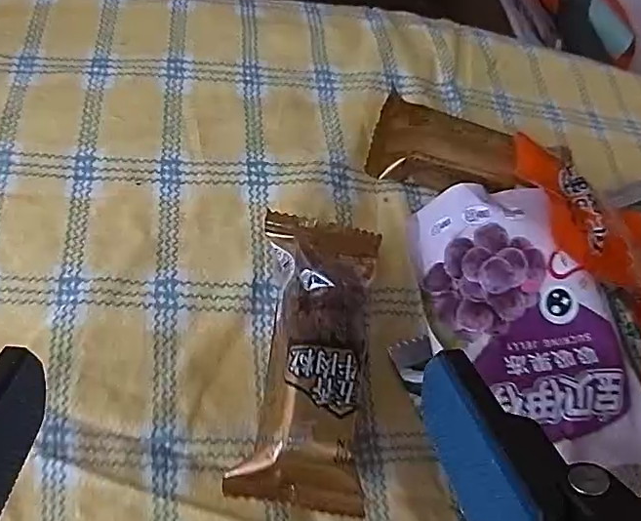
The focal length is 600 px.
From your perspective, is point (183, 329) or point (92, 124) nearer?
point (183, 329)

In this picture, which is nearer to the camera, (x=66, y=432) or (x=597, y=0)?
(x=66, y=432)

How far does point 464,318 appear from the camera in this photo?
17.1 centimetres

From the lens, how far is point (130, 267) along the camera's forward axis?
0.173m

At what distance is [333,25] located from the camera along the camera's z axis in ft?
0.803

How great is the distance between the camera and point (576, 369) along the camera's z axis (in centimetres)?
16.2

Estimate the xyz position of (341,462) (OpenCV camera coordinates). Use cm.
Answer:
(0.6, 5.2, 14.8)

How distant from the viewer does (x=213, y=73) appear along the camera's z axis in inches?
8.56

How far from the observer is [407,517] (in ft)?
0.522

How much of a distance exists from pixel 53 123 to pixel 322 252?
0.341 feet

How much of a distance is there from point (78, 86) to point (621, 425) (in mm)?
215

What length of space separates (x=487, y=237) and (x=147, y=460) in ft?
0.380

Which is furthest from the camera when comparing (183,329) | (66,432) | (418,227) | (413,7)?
(413,7)

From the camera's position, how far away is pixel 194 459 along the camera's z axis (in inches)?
6.00

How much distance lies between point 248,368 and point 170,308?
2.8cm

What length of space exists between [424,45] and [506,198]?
10.2 cm

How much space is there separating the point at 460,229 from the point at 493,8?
0.451m

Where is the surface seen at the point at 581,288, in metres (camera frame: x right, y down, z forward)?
(0.080, 0.010, 0.173)

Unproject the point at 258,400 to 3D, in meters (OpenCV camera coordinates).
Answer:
(-0.017, 0.039, 0.166)

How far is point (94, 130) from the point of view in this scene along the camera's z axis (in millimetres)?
193

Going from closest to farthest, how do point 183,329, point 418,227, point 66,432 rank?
point 66,432 → point 183,329 → point 418,227

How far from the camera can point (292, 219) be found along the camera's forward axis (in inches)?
7.07

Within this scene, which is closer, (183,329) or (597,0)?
(183,329)
